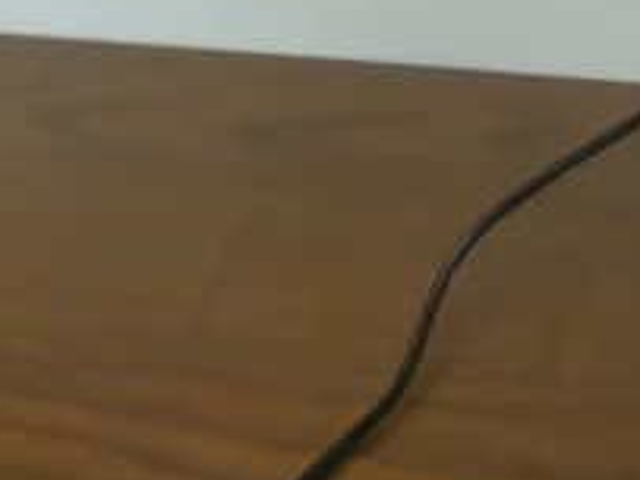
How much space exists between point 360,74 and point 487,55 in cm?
7.6

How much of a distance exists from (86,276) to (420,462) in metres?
0.17

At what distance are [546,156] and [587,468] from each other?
0.727 ft

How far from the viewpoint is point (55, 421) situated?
361 millimetres

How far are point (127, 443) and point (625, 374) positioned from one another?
0.18 meters

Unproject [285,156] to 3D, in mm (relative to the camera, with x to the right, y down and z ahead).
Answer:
(-16, -42, 521)

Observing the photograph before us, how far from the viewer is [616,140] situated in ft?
1.62

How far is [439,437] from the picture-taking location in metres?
0.35

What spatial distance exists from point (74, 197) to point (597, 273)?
0.24 m

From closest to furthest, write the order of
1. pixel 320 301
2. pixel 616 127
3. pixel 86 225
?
pixel 320 301, pixel 86 225, pixel 616 127

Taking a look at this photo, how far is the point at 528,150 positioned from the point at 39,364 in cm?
26.3

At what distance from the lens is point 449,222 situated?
0.46m

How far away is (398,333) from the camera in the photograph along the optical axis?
1.298 feet

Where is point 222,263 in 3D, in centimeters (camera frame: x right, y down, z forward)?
(-3.9, 1.0, 43.9)

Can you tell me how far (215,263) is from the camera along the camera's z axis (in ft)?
1.44

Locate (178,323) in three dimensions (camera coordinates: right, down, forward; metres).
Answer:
(-0.053, 0.032, 0.406)

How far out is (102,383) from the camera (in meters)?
0.38

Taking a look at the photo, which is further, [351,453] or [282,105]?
[282,105]

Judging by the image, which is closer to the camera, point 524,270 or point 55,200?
point 524,270

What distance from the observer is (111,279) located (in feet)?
1.42

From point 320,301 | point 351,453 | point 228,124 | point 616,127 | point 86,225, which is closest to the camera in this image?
point 351,453

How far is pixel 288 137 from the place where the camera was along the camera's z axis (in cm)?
53.8

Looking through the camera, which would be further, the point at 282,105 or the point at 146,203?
the point at 282,105
